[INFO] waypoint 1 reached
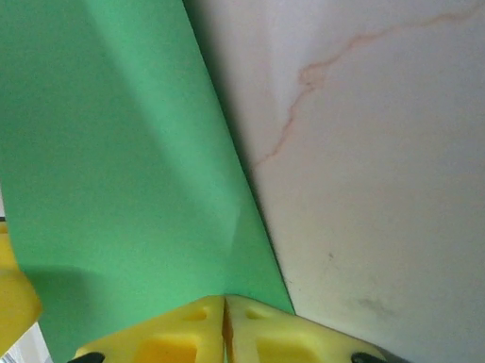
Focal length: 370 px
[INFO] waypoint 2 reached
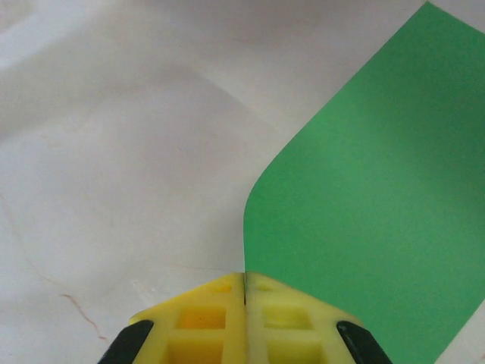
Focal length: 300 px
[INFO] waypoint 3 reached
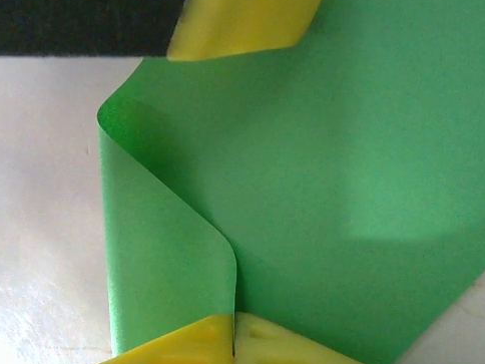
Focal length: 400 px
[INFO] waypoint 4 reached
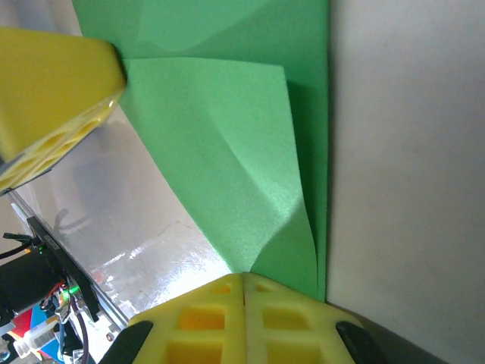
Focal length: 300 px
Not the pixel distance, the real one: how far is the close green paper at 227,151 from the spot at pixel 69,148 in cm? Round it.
approx. 7 centimetres
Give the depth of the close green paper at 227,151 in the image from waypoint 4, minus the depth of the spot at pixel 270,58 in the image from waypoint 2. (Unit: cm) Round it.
-12 centimetres
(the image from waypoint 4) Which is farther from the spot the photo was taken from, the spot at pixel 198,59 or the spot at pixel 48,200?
the spot at pixel 48,200
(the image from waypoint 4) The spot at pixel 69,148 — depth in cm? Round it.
approx. 11 centimetres
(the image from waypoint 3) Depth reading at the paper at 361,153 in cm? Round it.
approx. 8 centimetres
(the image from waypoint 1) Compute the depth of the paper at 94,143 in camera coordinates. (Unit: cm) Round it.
approx. 10 centimetres
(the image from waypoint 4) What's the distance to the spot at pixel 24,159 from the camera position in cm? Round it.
approx. 8 centimetres
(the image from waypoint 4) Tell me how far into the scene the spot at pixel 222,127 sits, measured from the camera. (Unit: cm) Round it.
approx. 7 centimetres
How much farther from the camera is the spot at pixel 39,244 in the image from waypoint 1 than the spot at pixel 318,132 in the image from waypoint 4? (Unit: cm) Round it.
6 centimetres
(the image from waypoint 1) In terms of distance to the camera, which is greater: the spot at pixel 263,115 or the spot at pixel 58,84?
the spot at pixel 58,84
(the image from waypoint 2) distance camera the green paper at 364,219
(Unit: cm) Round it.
approx. 14 centimetres
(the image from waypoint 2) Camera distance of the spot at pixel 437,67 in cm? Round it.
approx. 16 centimetres
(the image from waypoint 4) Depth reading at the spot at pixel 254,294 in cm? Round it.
approx. 8 centimetres
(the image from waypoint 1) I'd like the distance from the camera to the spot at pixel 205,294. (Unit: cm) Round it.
approx. 9 centimetres
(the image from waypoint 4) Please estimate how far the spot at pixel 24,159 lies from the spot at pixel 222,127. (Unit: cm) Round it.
approx. 6 centimetres
